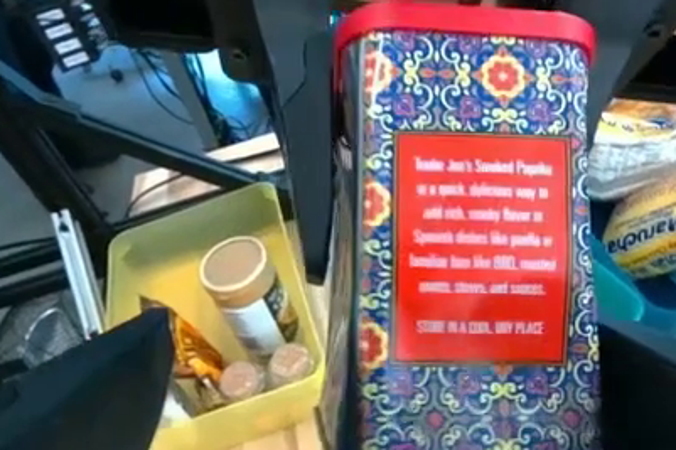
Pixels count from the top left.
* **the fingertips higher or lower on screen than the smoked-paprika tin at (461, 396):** Higher.
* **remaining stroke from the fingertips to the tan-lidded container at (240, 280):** 303 millimetres.
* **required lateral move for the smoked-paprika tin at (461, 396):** Right.
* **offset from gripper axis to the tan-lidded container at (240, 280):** Left 80 millimetres, down 126 millimetres.
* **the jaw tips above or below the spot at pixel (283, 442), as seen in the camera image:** Above.
